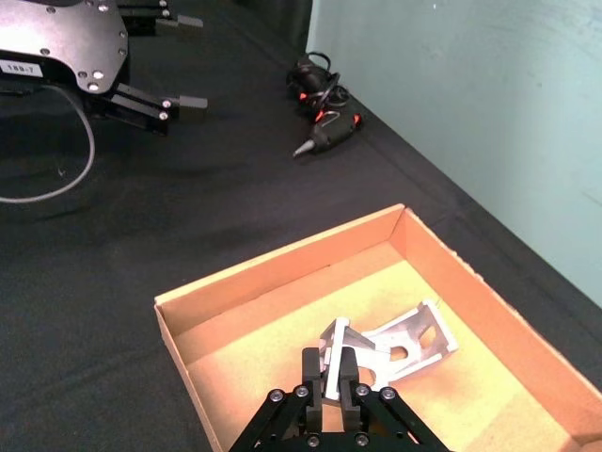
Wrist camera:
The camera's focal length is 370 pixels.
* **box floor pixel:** (283,349)
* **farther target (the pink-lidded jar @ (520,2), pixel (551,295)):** not in the image
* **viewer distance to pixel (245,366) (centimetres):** 22.7
